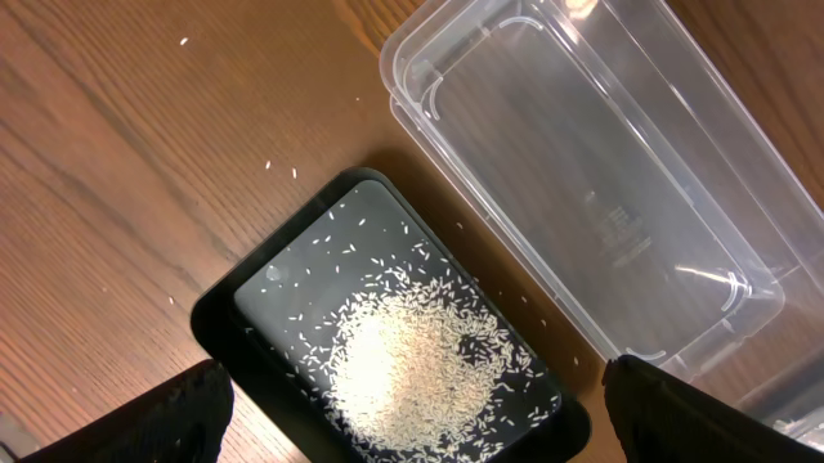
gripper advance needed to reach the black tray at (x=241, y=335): 20 cm.
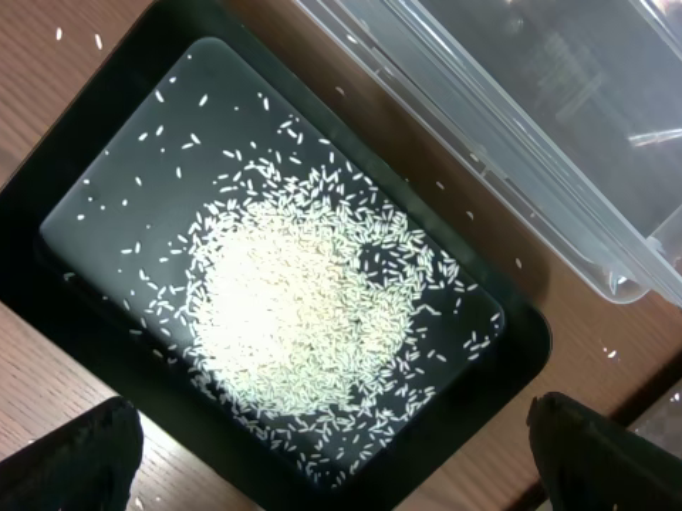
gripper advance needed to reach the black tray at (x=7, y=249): 16 cm.
